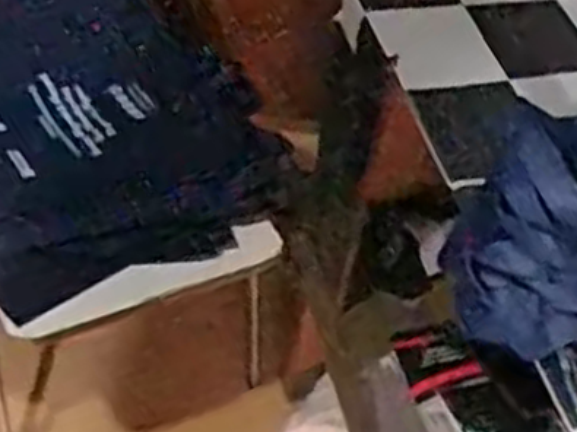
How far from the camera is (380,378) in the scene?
1.37 m

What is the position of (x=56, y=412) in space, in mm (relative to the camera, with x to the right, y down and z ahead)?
(-359, 304, 1617)

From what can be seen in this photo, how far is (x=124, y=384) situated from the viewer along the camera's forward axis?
1616 mm

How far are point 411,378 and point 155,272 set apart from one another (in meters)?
0.35

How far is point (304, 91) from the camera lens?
1.34m

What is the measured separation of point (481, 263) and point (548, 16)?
552 mm

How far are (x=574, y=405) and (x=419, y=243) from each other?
0.65 metres

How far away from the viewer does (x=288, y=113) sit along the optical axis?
136.8cm

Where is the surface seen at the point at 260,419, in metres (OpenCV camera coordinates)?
(-0.042, 0.320, 1.621)

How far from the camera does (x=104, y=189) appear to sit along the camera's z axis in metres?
1.50

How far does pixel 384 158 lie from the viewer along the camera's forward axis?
1.39m

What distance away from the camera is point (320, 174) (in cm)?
143.5

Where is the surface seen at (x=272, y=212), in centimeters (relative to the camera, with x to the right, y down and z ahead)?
(-2.2, -0.6, 147.8)

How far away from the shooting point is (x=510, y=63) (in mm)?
1326

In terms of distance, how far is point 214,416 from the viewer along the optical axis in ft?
5.33
